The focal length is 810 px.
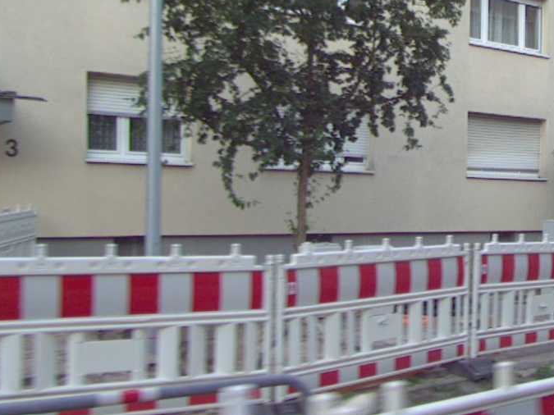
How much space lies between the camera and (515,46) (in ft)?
57.8

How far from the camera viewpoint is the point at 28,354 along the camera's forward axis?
7930 millimetres

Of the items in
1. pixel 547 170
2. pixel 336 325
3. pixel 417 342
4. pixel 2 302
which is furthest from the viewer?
pixel 547 170

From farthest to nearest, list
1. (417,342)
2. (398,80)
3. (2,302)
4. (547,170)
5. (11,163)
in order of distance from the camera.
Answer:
(547,170), (11,163), (398,80), (417,342), (2,302)

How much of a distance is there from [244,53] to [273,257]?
4267mm

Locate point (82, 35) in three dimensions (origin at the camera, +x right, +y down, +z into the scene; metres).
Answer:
(-2.95, -2.57, 13.24)

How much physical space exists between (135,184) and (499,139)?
8.42 metres

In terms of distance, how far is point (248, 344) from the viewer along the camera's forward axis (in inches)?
378

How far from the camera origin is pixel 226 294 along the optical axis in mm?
5441

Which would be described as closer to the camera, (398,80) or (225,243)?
(398,80)

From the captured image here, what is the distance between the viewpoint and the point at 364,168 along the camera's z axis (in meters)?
15.8

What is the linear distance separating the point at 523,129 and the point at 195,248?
8.37 m

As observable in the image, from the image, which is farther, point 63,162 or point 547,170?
point 547,170

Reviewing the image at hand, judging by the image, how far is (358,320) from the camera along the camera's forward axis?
9.74m

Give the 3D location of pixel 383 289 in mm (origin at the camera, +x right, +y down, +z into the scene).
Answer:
(829, 608, 6210)

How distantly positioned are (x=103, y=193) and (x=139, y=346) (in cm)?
440

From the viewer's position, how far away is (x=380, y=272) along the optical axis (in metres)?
6.16

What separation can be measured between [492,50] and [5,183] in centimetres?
1023

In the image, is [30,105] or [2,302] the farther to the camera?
[30,105]

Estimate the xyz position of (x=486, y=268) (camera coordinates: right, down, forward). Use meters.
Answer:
(1.80, 0.50, 6.82)

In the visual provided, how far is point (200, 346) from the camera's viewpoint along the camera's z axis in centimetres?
978

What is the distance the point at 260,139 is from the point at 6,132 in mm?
4154

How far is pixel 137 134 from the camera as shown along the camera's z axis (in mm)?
14206
